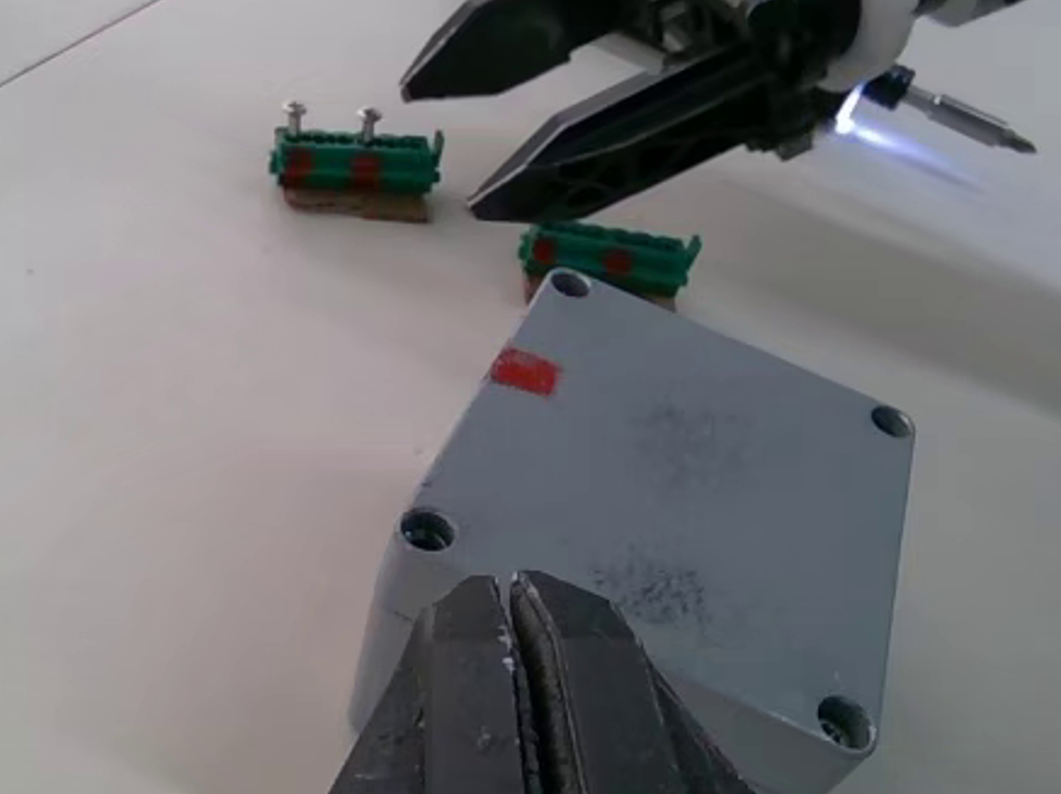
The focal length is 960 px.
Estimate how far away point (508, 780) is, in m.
0.065
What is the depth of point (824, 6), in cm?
20.4
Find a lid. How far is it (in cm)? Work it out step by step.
Location: (705, 472)
Edges: (472, 403), (893, 593)
Apparent size = sqrt((893 - 472)**2 + (593 - 403)**2) = 462 px
True size ~ 6.8 cm
Distance from the camera = focal length * true size / apparent size = 960 * 6.8 / 462 = 14.1 cm
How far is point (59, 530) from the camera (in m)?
0.176
